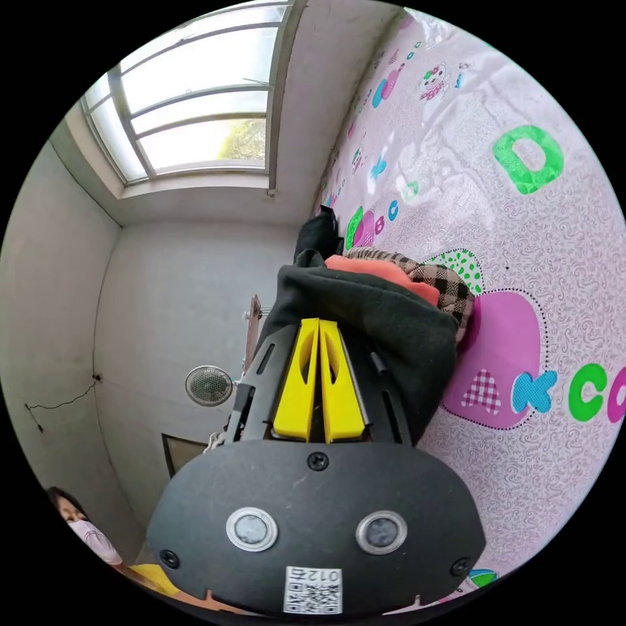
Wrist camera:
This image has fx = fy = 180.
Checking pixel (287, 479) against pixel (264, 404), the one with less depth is pixel (287, 479).
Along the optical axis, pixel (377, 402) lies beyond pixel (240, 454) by 1 in.
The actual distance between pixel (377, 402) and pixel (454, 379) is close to 5 in.
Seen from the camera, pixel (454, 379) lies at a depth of 5 in.
